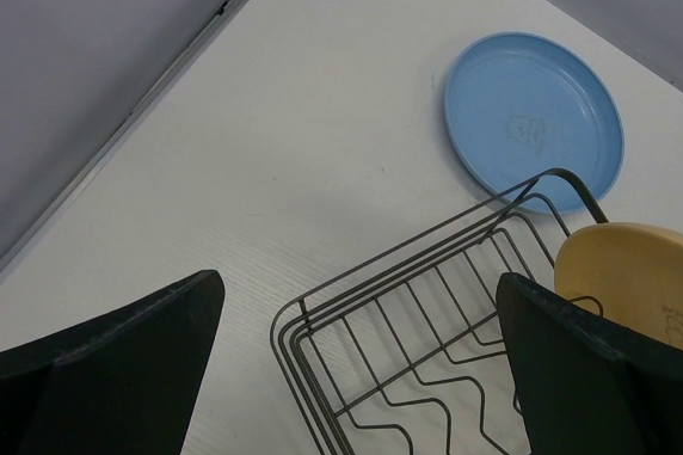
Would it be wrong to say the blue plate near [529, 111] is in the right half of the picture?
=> no
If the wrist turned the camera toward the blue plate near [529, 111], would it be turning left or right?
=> right
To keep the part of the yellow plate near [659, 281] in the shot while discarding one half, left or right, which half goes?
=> left
